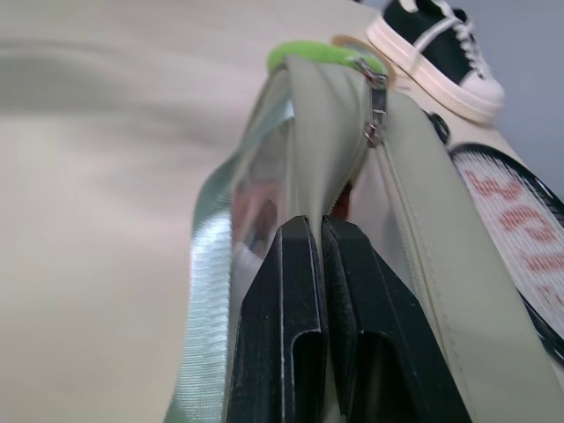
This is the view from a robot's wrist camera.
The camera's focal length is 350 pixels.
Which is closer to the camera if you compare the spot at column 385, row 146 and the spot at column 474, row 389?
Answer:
the spot at column 474, row 389
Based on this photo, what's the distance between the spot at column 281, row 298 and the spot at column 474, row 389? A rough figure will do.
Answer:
about 2 inches
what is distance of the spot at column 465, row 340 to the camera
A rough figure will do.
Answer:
about 3 inches
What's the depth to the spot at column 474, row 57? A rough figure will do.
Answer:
about 21 inches
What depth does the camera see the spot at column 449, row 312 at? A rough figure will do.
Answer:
about 3 inches
